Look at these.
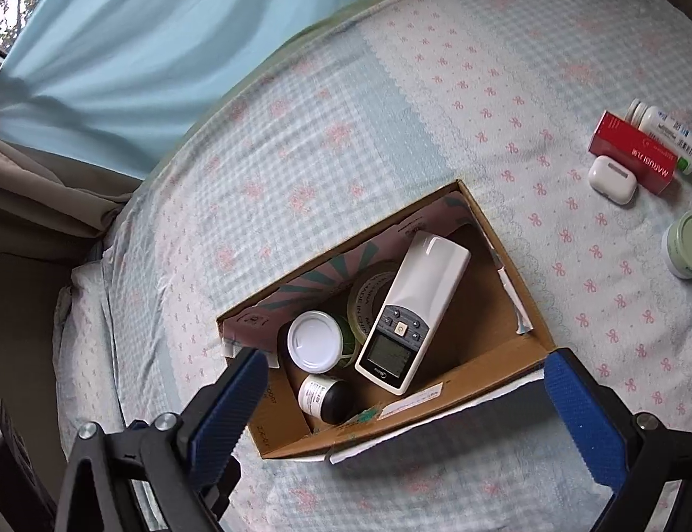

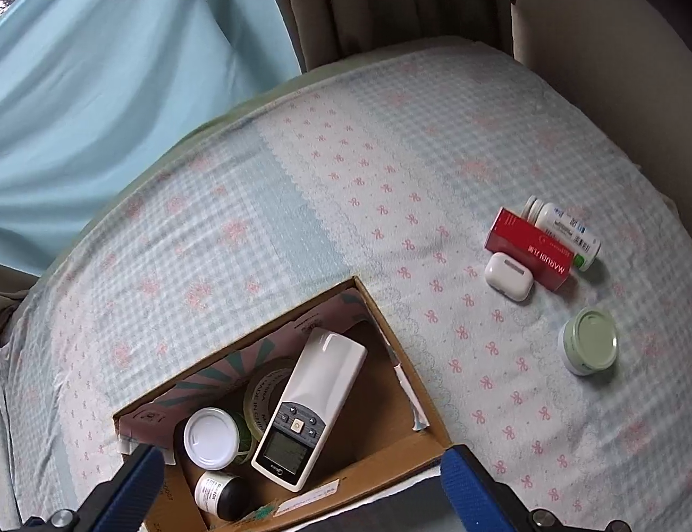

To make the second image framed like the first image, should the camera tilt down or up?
Down.
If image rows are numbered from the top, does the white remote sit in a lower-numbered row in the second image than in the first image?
No.
